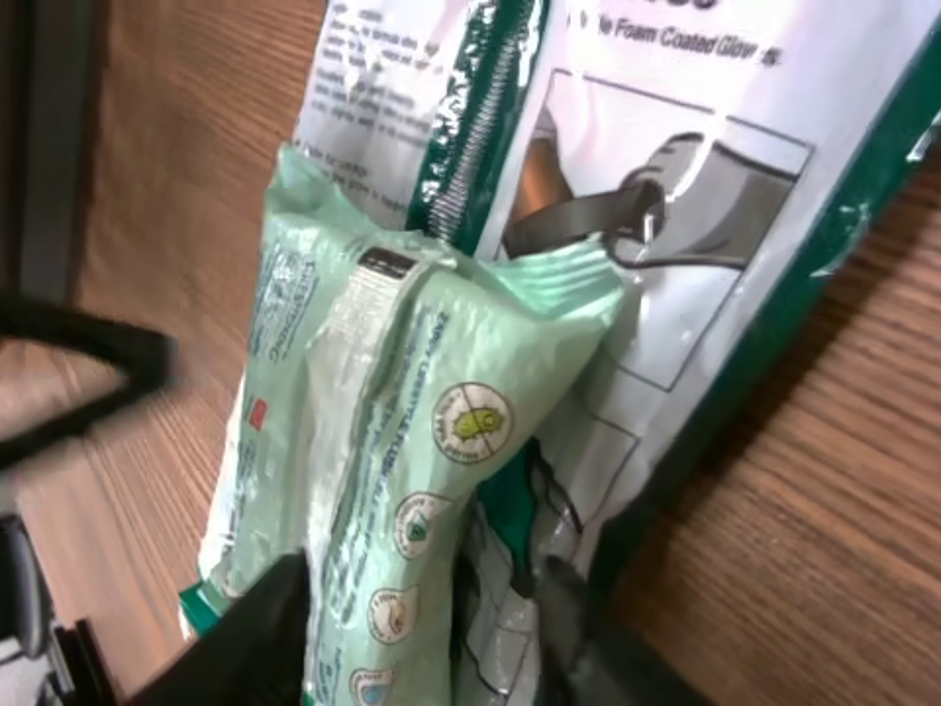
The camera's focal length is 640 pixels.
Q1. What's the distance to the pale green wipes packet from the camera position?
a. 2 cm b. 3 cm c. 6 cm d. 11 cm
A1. d.

